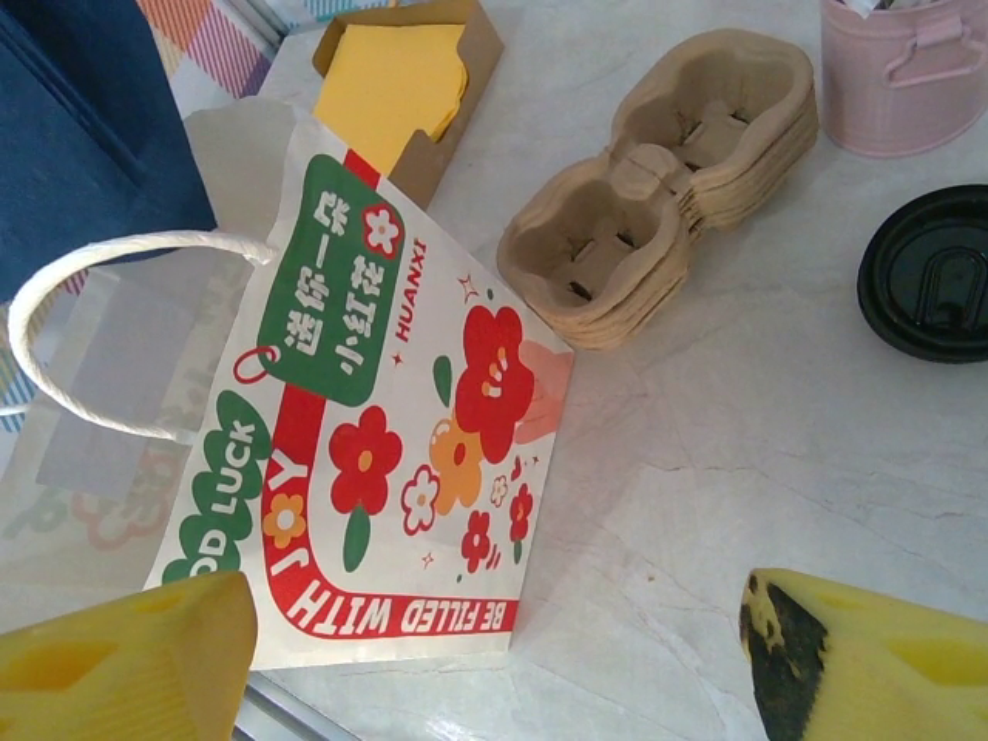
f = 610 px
The open paper bag @ column 372, row 448 is the target; the vertical direction the round black lid needs to travel in the image is down.
Carrying the round black lid to the open paper bag @ column 372, row 448 means a horizontal move to the left in the frame.
